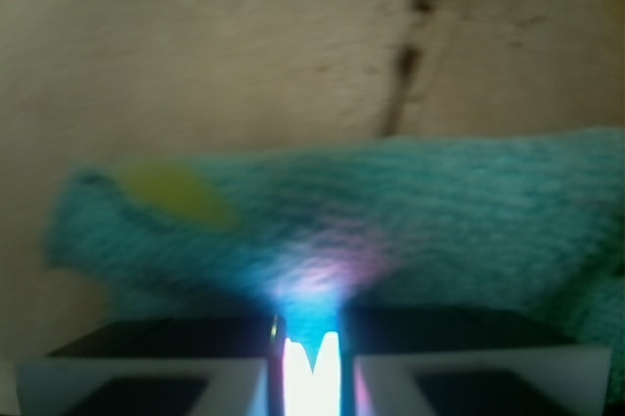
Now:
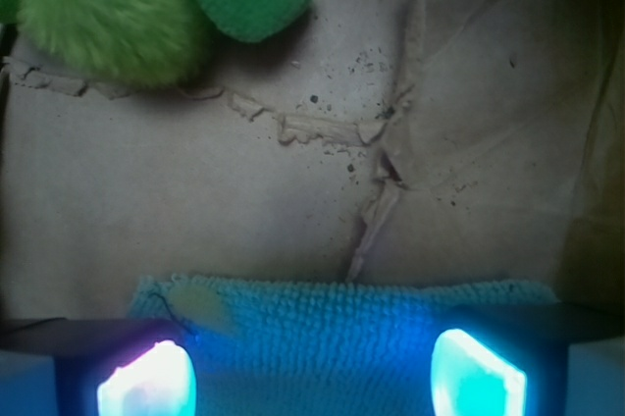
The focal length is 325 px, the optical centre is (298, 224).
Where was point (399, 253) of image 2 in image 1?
[455, 116]
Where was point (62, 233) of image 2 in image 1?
out of view
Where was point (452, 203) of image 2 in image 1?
[515, 44]
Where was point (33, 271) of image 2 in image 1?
out of view
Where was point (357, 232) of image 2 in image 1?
[395, 88]
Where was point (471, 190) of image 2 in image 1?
[535, 28]
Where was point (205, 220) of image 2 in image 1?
[164, 81]
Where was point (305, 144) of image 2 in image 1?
out of view
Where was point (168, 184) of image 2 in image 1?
[102, 31]
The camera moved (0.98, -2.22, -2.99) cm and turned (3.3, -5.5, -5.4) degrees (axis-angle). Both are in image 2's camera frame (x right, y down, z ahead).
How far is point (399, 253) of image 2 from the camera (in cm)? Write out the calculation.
In image 1: (455, 116)
Lens distortion: small
With the camera's turn undone = (455, 116) rotated by (-3.3, 5.5, 5.4) degrees = (502, 148)
Shift in y = 148 - 253 = -105 px
Pixels from centre = 148 - 224 = -76 px
Depth = (focal length * move down - pixels from centre * move ahead) / shift = (325 * (-2.22) - (-76) * (-2.99)) / (-105) = (-721.5 - 227.24) / (-105) = -948.74 / (-105) = 9.0 cm
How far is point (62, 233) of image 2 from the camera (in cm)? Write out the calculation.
In image 1: out of view, so can't triangulate
Estimated depth ≈ 8.6 cm
